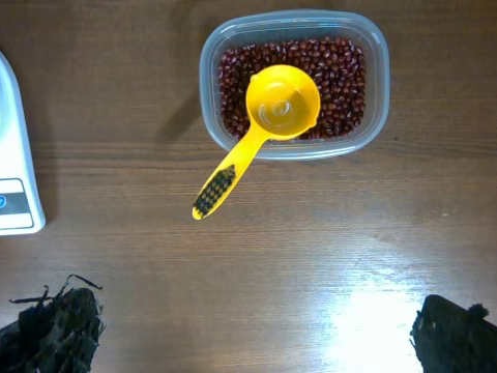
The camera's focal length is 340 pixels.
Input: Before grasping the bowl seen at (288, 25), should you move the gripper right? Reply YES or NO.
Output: YES.
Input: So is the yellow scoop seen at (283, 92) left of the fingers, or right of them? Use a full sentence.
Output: Relative to the end effector, the yellow scoop seen at (283, 92) falls on the right.
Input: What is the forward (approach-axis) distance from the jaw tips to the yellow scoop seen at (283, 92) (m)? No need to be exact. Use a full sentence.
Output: Along the gripper's pointing direction, the yellow scoop seen at (283, 92) lies ahead of the fingertips by 0.23 meters.
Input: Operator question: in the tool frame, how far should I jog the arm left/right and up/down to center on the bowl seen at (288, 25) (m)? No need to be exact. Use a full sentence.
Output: It's 0.02 meters right and 0.08 meters up in the gripper's frame.
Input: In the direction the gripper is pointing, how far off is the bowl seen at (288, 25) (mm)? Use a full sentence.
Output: The forward offset of the bowl seen at (288, 25) from the gripper's fingertips along the gripper's axis is 238 millimeters.
